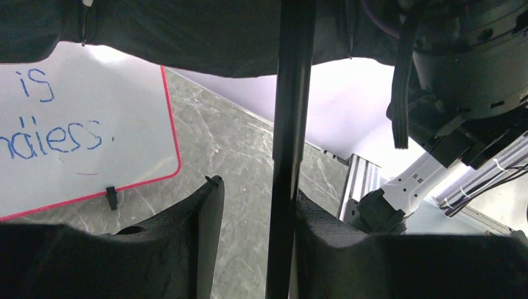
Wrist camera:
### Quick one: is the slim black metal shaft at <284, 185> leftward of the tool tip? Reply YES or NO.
NO

